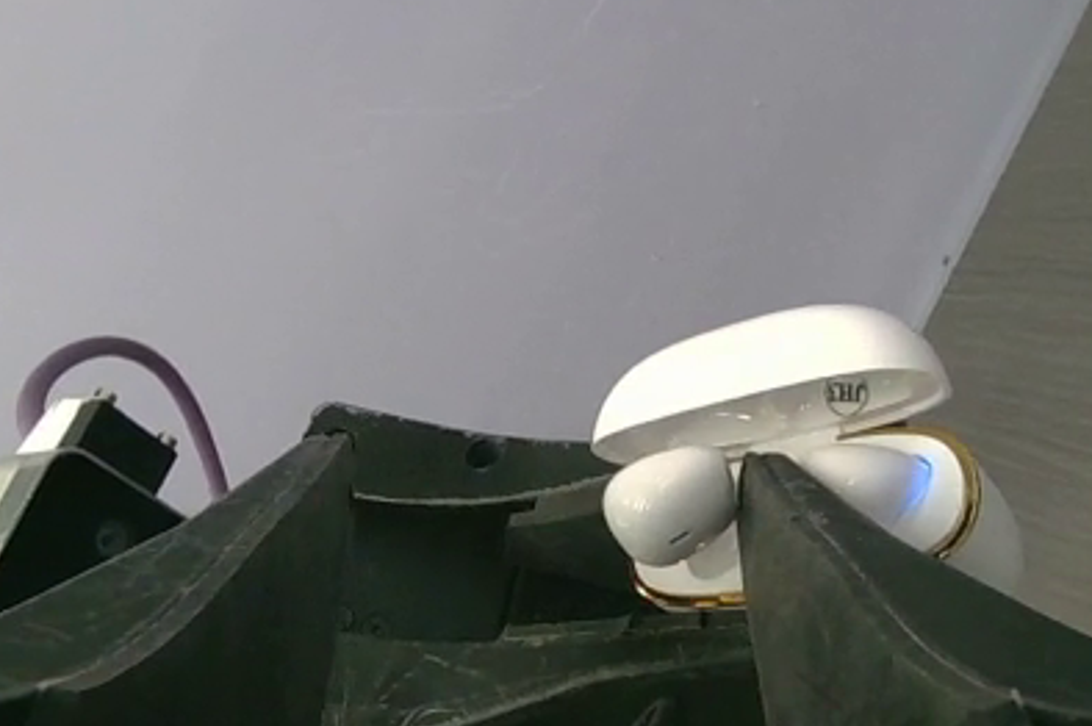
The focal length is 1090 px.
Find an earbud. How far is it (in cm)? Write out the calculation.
Position in the image: (672, 500)
Endpoints: (655, 456), (688, 556)
Size in pixels = √((688 − 655)² + (556 − 456)²) = 105 px
Real size ≈ 1.4 cm
Depth = focal length × real size / size in pixels = 1090 × 1.4 / 105 = 14.5 cm
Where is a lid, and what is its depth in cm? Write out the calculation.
Position in the image: (830, 367)
Endpoints: (755, 318), (775, 439)
Size in pixels = √((775 − 755)² + (439 − 318)²) = 123 px
Real size ≈ 1.6 cm
Depth = focal length × real size / size in pixels = 1090 × 1.6 / 123 = 14.2 cm
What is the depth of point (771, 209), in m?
0.777
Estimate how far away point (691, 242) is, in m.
0.757
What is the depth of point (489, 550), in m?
0.211
